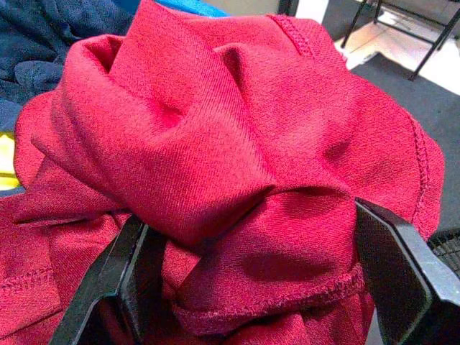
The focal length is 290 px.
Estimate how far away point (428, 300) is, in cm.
6.5
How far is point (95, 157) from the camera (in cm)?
7.4
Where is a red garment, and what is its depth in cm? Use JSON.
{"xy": [216, 144], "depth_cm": 6.9}
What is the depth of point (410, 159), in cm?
10.6
